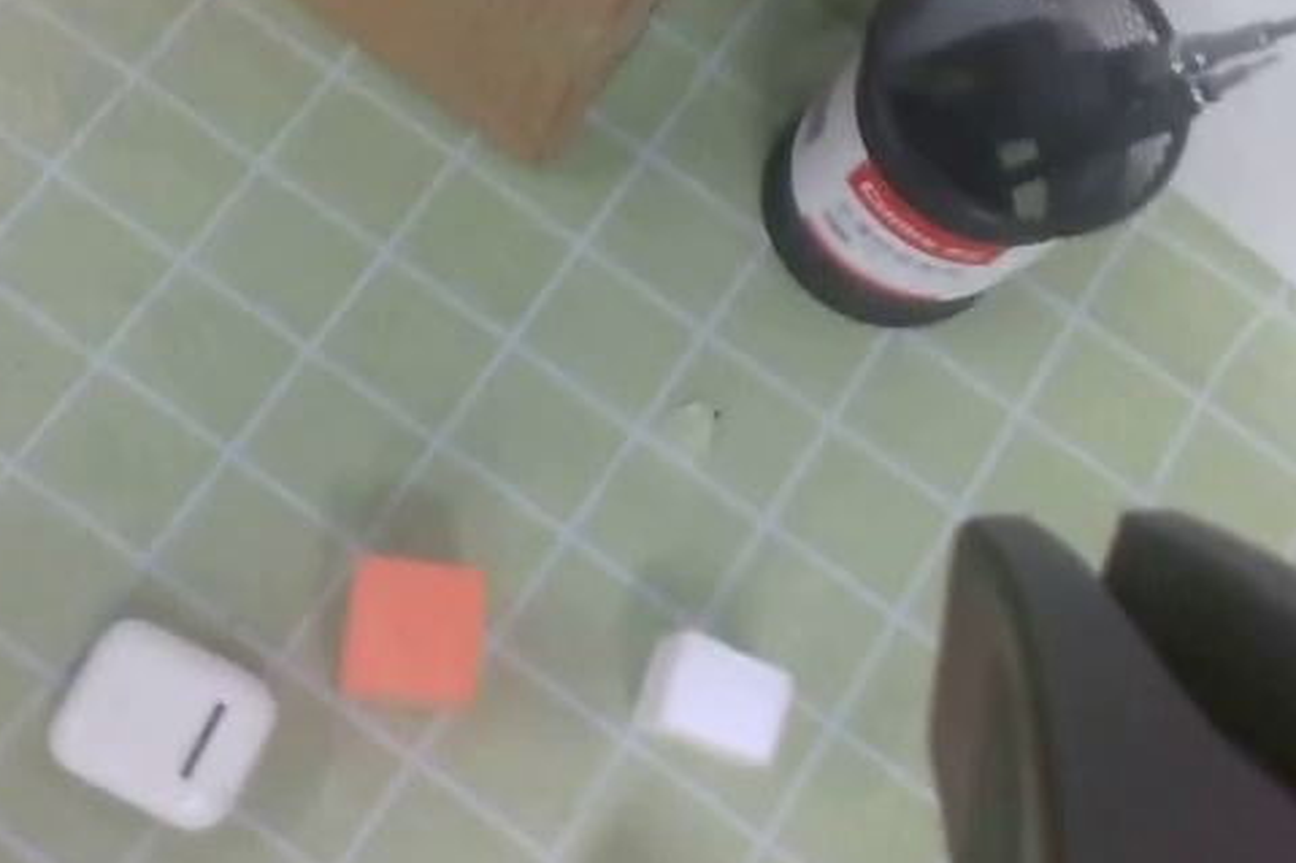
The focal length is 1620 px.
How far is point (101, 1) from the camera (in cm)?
52.5
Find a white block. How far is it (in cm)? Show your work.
Position in the image: (712, 696)
Endpoints: (647, 672), (787, 723)
Size in the image = sqrt((787 - 647)**2 + (723 - 672)**2) = 149 px
Real size ~ 4.2 cm
Depth = focal length * real size / size in the image = 1620 * 4.2 / 149 = 45.7 cm
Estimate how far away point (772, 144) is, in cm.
54.9
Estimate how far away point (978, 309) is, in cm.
54.5
